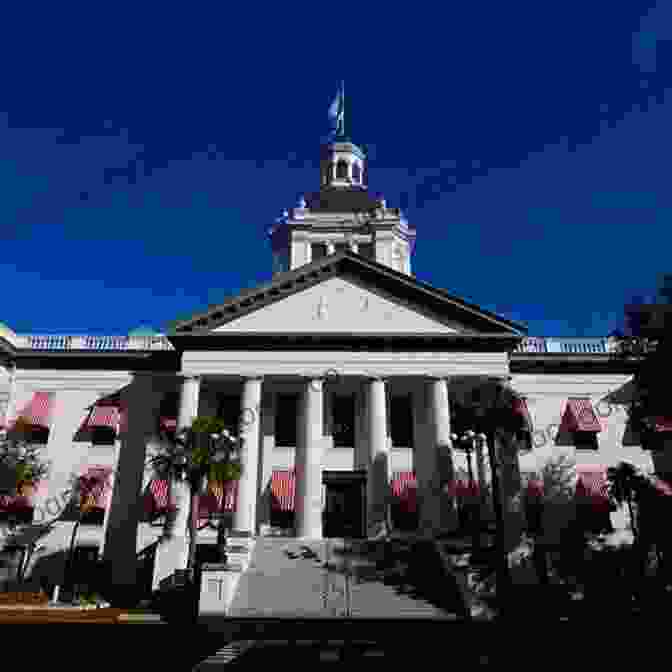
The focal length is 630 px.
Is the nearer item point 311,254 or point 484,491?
point 484,491

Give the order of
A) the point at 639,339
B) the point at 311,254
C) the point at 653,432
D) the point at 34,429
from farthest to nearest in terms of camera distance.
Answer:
the point at 311,254, the point at 34,429, the point at 653,432, the point at 639,339

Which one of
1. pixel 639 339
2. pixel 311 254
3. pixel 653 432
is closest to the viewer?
pixel 639 339

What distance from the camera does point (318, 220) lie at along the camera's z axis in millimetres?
46719

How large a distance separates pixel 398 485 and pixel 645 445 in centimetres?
1374

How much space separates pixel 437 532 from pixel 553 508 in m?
7.53

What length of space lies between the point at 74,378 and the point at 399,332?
18.8 meters

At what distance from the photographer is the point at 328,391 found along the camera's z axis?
3450 centimetres

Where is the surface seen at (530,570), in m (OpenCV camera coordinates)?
(9.11, 10.98, 29.48)

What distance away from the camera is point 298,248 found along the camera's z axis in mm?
45562

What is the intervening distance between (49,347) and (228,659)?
2860 cm

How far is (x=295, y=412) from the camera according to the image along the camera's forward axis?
34.5 meters

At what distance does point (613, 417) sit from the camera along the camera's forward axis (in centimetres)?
3522

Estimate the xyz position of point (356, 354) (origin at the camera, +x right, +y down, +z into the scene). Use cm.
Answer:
(108, 97, 3303)

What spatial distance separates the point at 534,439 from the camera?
34688mm

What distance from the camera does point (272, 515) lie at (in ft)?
104

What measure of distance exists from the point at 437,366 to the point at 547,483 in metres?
8.65

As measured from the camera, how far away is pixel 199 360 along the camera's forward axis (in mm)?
32938

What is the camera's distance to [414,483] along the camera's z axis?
1265 inches

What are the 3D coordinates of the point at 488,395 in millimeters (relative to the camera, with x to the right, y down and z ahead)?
(6882, 2685, 28422)

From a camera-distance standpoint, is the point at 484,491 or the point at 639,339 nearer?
the point at 639,339

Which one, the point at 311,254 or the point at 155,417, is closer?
the point at 155,417

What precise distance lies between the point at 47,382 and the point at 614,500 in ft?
103
